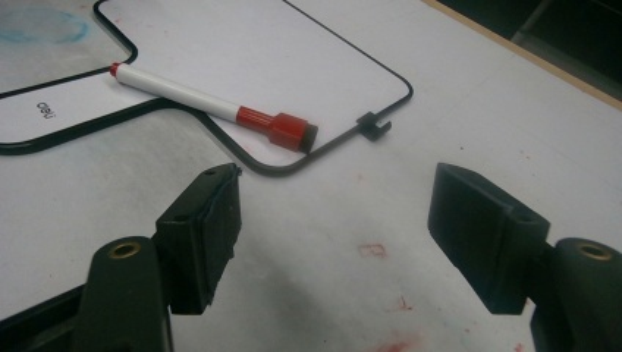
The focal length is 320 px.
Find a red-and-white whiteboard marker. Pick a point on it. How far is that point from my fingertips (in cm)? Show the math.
Where the fingertips would meet: at (335, 194), depth ≈ 11.2 cm
Red-and-white whiteboard marker: at (291, 132), depth ≈ 17.3 cm
Forward = object depth − fingertip depth = 17.3 − 11.2 = 6.1 cm
Right of the fingertips ≈ -1.9 cm
Down from the fingertips ≈ -3.0 cm
Straight-line distance = √(forward² + right² + down²) = √(6.1² + (-1.9)² + (-3.0)²) = 7.1 cm
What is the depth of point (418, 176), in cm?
19.5
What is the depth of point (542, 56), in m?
1.296
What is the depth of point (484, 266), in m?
0.079
